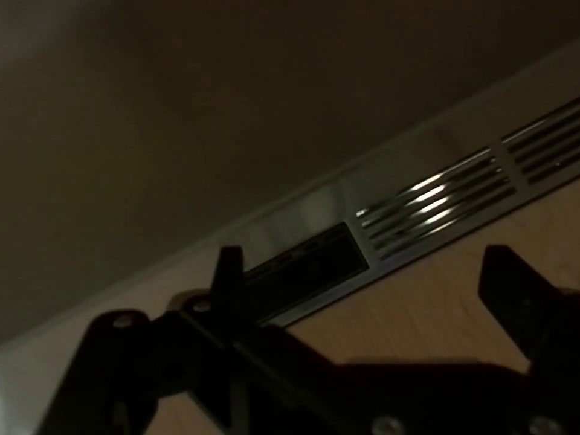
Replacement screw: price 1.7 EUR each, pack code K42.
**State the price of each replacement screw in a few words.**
1.7 EUR

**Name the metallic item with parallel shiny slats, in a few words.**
A vent grille

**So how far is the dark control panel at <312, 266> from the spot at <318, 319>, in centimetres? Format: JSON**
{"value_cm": 3.0}

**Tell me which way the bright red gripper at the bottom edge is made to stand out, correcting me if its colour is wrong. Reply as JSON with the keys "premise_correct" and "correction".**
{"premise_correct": false, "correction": "The gripper at the bottom edge is black, not bright red."}

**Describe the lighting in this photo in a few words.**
Very dim and dark

